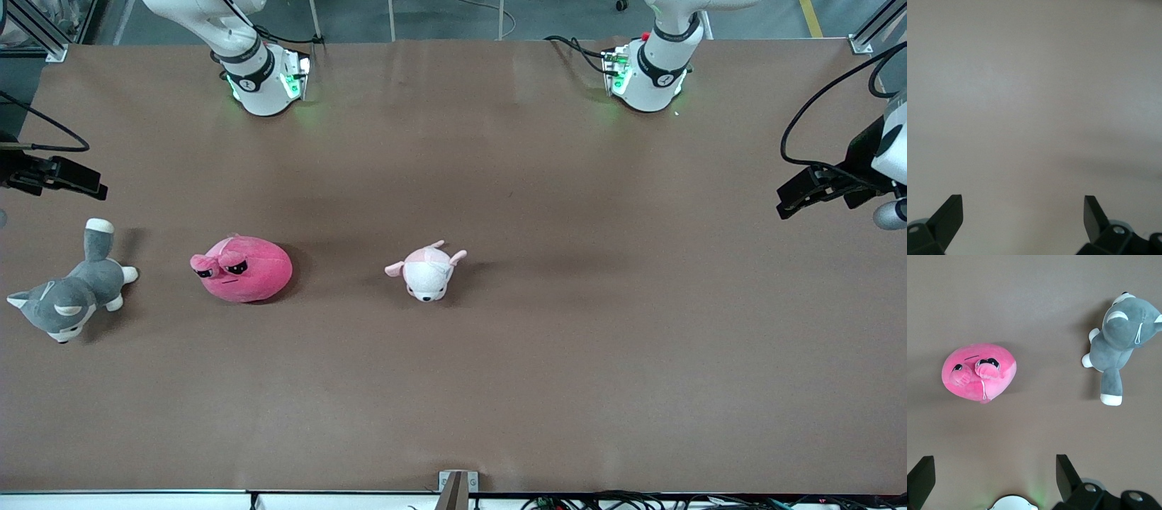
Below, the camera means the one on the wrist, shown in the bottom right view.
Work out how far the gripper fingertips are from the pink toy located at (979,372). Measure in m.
0.276 metres
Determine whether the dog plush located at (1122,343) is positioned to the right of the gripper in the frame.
Yep
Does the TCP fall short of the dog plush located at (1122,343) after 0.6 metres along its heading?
Nope
